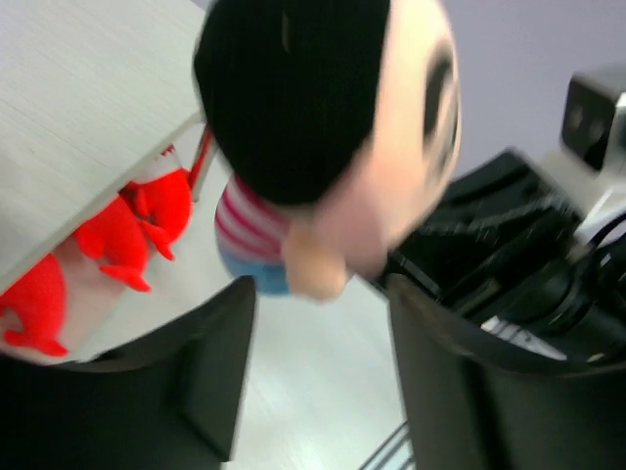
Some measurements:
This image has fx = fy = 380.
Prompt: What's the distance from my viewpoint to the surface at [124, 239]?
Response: 0.495 m

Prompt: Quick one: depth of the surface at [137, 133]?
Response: 0.298 m

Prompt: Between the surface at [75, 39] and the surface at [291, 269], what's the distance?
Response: 0.300 m

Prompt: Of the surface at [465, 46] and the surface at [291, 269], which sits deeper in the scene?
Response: The surface at [465, 46]

